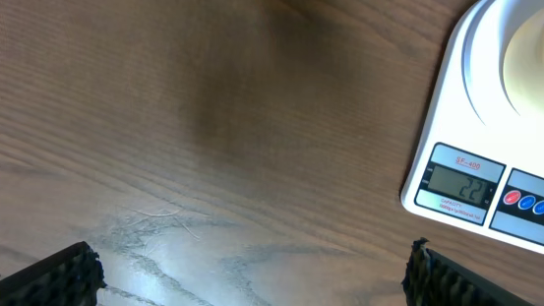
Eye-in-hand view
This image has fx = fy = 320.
Horizontally speaking, is the white kitchen scale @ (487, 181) right of the tool tip?
yes

